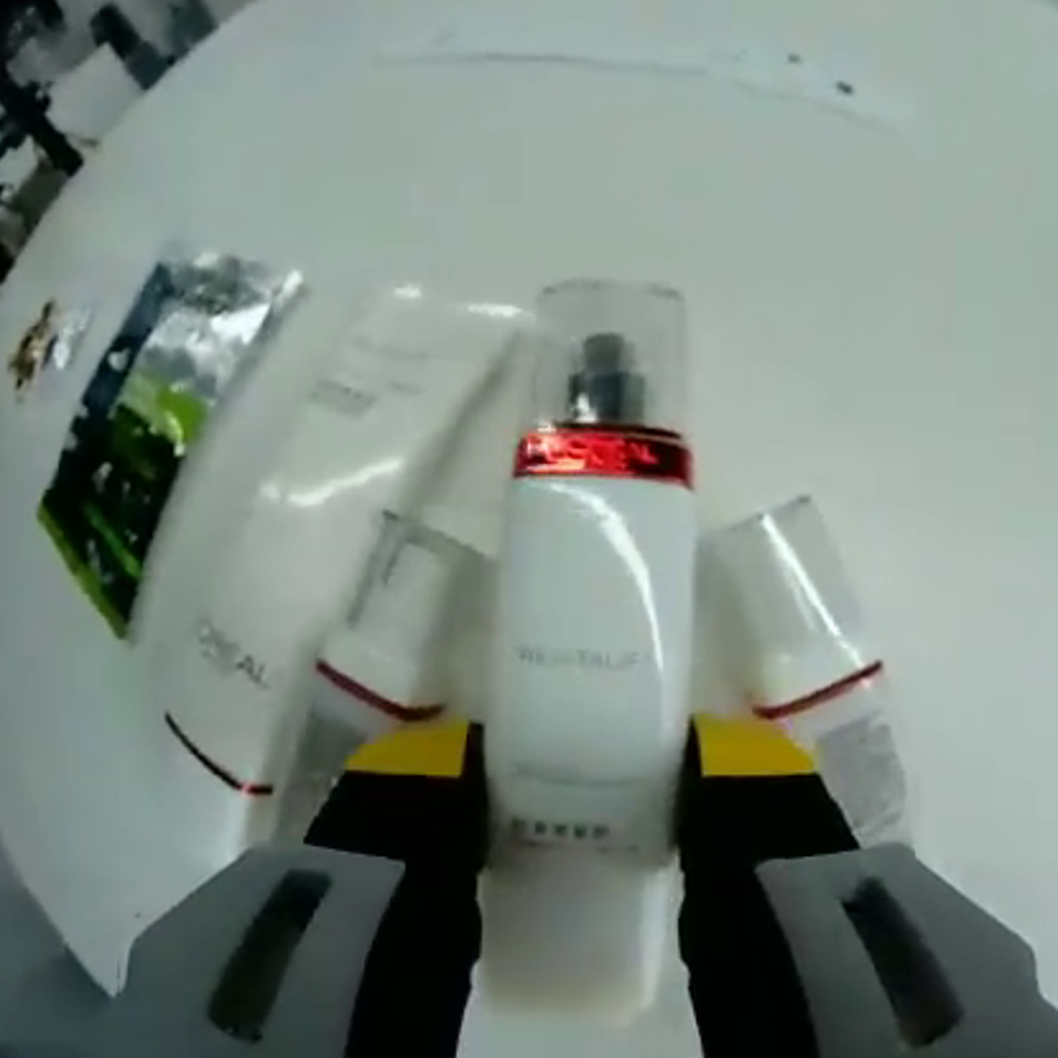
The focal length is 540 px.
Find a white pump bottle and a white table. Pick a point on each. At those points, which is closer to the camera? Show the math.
White pump bottle: pixel (590, 653), depth ~ 8.9 cm
White table: pixel (957, 246), depth ~ 15.6 cm
Depths: 8.9 < 15.6
Closer: white pump bottle
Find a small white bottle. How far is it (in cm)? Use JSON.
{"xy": [376, 633], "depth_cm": 11.4}
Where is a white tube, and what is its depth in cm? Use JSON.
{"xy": [281, 577], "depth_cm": 12.2}
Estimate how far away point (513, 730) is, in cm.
8.7
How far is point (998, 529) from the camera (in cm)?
12.5
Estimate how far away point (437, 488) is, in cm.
14.9
